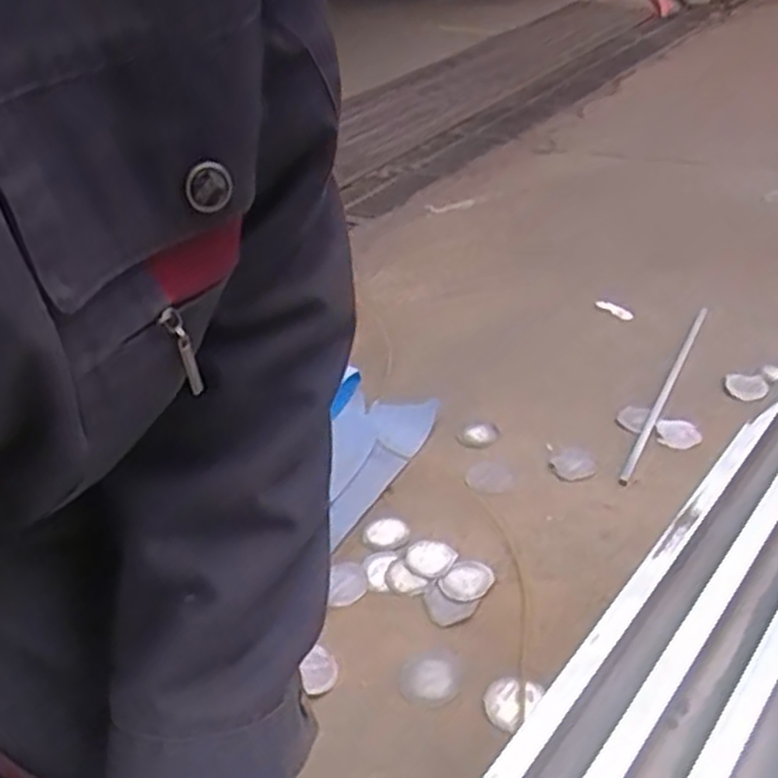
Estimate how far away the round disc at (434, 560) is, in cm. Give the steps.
Endpoints: (404, 557), (458, 557)
Real size ≈ 11.4 cm
Size in pixels = 458 - 404 = 54 px
Focal length ≈ 790 px
Depth = focal length * real size / size in pixels = 790 * 11.4 / 54 = 166.8 cm
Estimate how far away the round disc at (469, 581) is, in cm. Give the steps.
Endpoints: (436, 581), (494, 581)
Real size ≈ 11.9 cm
Size in pixels = 494 - 436 = 58 px
Depth = focal length * real size / size in pixels = 790 * 11.9 / 58 = 162.1 cm
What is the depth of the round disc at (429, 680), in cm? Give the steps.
Endpoints: (399, 677), (460, 677)
Real size ≈ 11.0 cm
Size in pixels = 460 - 399 = 61 px
Depth = focal length * real size / size in pixels = 790 * 11.0 / 61 = 142.5 cm
